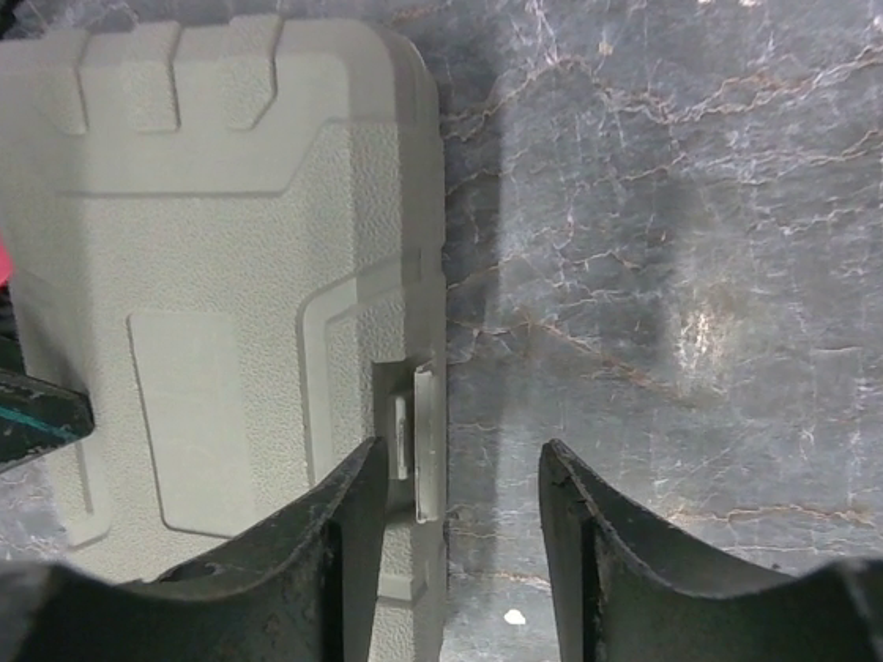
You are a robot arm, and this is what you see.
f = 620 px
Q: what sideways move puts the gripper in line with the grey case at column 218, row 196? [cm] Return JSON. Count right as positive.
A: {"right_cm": -5.8}
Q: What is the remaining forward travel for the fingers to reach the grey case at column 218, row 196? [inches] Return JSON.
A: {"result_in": 1.8}
